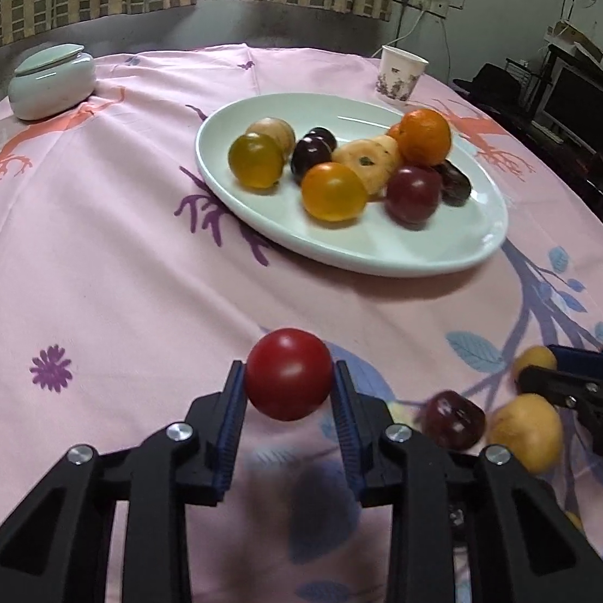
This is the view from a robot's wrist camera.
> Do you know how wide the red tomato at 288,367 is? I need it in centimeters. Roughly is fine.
Roughly 3 centimeters.
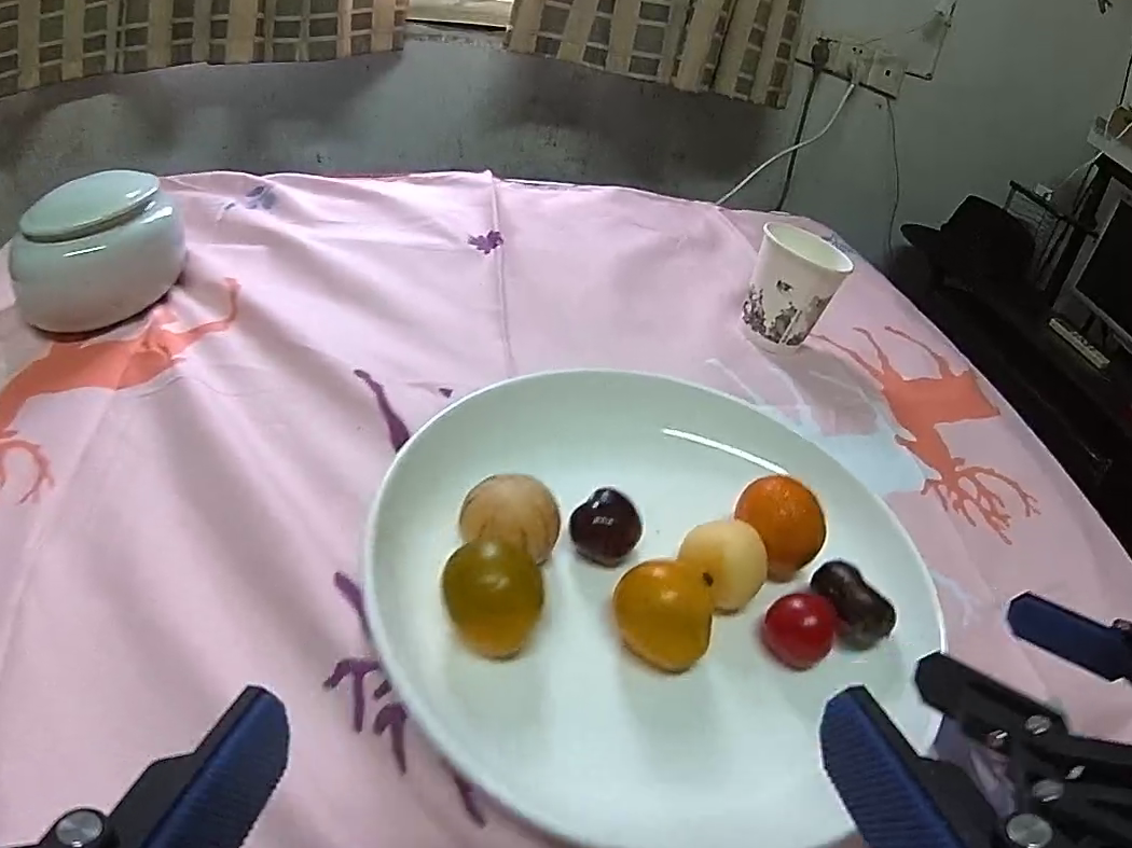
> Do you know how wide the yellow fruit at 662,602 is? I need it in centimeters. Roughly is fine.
Roughly 4 centimeters.
